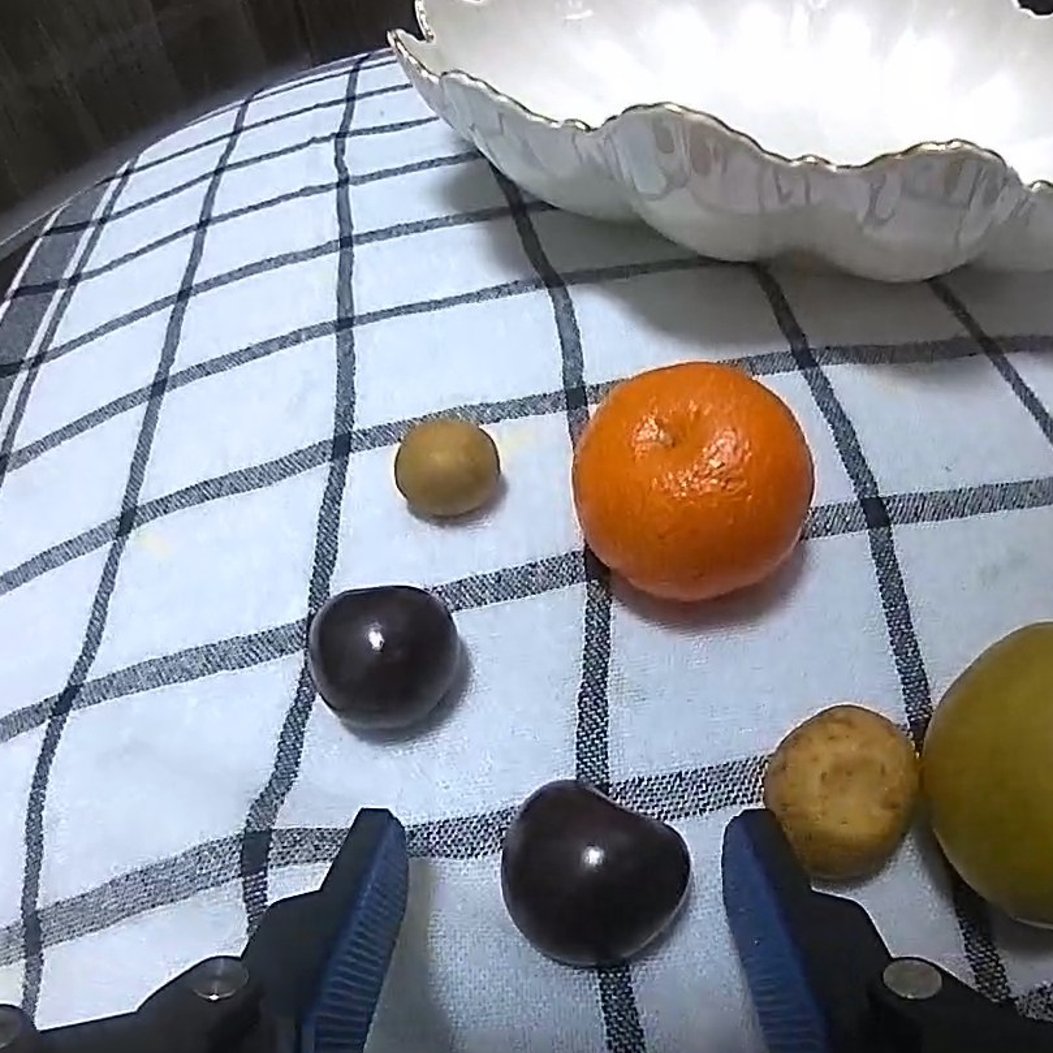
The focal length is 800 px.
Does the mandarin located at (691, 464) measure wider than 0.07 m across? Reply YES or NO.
NO
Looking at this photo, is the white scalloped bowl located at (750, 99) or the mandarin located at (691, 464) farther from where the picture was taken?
white scalloped bowl
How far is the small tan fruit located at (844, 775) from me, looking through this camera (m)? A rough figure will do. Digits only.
0.11
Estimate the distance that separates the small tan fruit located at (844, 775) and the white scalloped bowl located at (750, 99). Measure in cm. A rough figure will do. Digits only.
30
